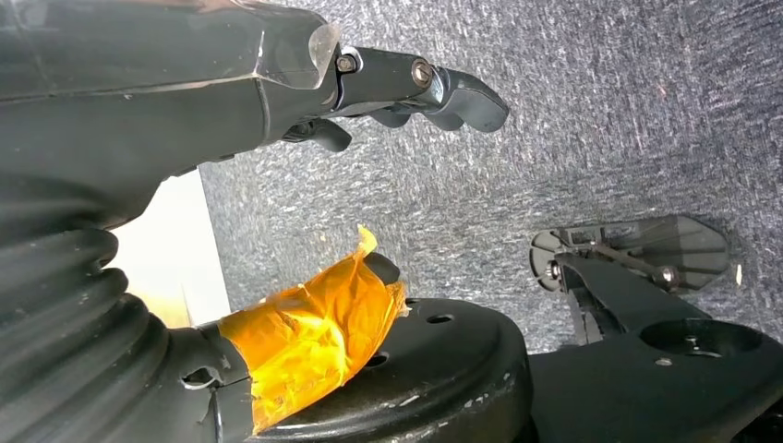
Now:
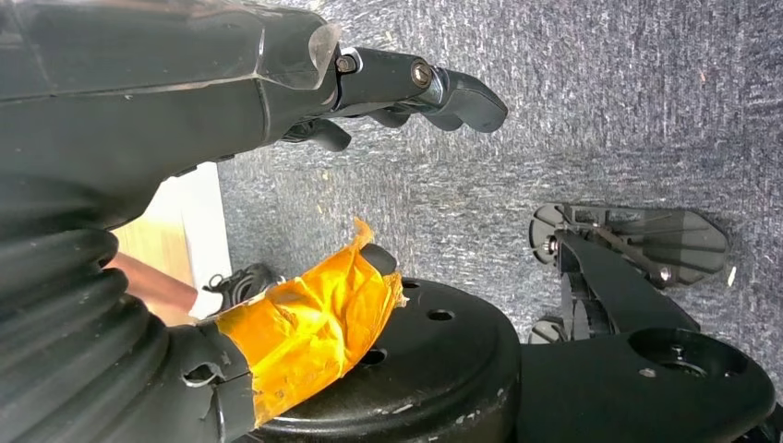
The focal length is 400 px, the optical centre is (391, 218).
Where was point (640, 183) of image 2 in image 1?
[627, 196]
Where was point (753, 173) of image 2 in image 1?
[733, 171]
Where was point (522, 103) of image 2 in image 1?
[501, 140]
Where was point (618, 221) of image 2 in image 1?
[614, 236]
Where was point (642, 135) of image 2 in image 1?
[619, 151]
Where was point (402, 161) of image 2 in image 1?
[395, 211]
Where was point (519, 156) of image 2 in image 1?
[507, 189]
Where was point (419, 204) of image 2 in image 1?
[418, 251]
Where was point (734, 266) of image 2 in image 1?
[738, 263]
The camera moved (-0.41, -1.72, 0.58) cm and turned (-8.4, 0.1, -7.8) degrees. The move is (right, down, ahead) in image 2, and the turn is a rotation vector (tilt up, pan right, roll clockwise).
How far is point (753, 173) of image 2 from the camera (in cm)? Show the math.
Match in image 1: (733, 171)
Lens distortion: small
With the camera's turn undone = (733, 171) rotated by (8.4, -0.1, 7.8) degrees = (746, 159)
Shift in y = 159 - 173 = -14 px
Pixels from centre = 159 - 218 = -59 px
Depth = (focal length * move down - pixels from centre * move ahead) / shift = (400 * (-1.72) - (-59) * 0.58) / (-14) = (-688 - (-34.22)) / (-14) = -653.78 / (-14) = 46.7 cm
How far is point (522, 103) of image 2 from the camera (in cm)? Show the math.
Match in image 1: (501, 140)
Lens distortion: small
With the camera's turn undone = (501, 140) rotated by (8.4, -0.1, 7.8) degrees = (518, 94)
Shift in y = 94 - 103 = -9 px, too small to triangulate
Depth ≈ 65.7 cm
